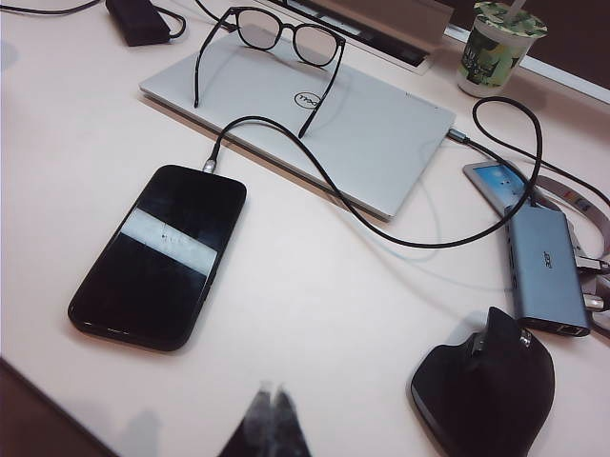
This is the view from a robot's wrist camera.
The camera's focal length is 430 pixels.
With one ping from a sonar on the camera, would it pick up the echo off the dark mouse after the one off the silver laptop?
No.
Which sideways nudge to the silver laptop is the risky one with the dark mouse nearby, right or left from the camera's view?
Right.
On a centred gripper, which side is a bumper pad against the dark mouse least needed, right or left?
Left.
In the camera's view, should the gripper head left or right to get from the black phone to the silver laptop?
Right.
